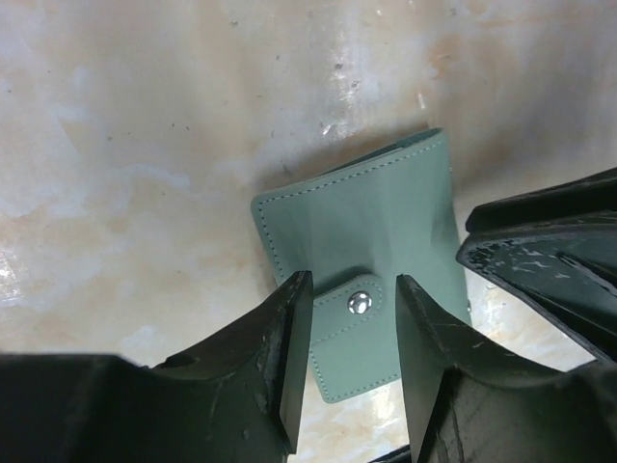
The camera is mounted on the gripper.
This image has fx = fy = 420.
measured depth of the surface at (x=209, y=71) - 13.3 cm
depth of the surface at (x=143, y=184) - 14.1 cm
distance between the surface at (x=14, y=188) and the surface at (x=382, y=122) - 12.0 cm
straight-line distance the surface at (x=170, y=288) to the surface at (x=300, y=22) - 10.3 cm
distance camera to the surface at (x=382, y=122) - 15.5 cm
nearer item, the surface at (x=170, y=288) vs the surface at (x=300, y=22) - the surface at (x=300, y=22)
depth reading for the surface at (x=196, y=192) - 14.7 cm
